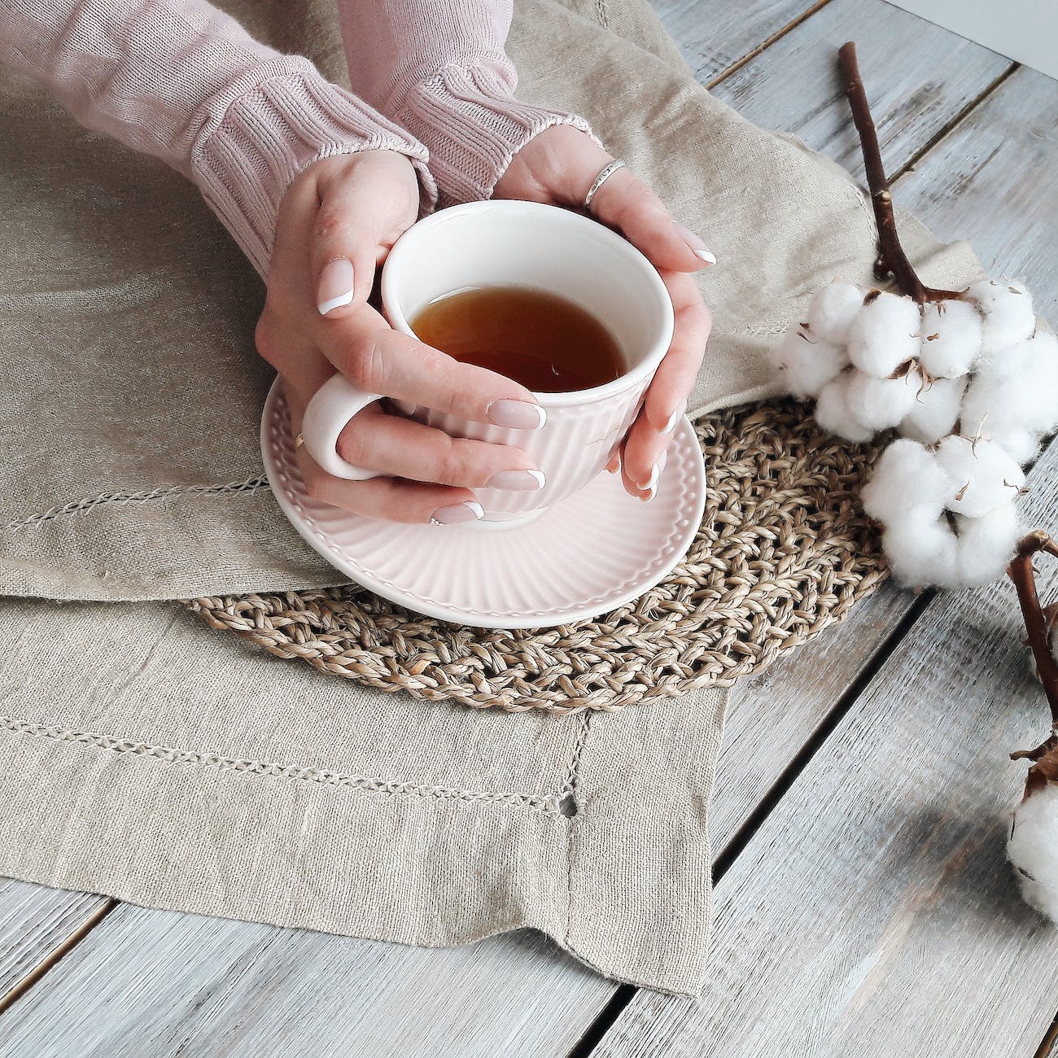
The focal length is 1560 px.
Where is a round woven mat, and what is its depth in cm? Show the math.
Pixel: (653, 639)
Endpoints: (203, 618), (870, 528)
Apparent size = sqrt((870 - 203)^2 + (618 - 528)^2) = 673 px
True size ≈ 25.1 cm
Distance = focal length * true size / apparent size = 1560 * 25.1 / 673 = 58.2 cm
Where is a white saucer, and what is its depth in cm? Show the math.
Pixel: (512, 560)
Endpoints: (293, 525), (684, 553)
Apparent size = sqrt((684 - 293)^2 + (553 - 525)^2) = 392 px
True size ≈ 14.1 cm
Distance = focal length * true size / apparent size = 1560 * 14.1 / 392 = 56.1 cm
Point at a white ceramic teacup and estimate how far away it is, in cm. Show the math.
Pixel: (538, 267)
Endpoints: (325, 466), (642, 257)
Apparent size = sqrt((642 - 325)^2 + (466 - 257)^2) = 380 px
True size ≈ 13.3 cm
Distance = focal length * true size / apparent size = 1560 * 13.3 / 380 = 54.6 cm
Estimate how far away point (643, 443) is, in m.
0.56
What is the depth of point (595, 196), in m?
0.58
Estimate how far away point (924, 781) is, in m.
0.57
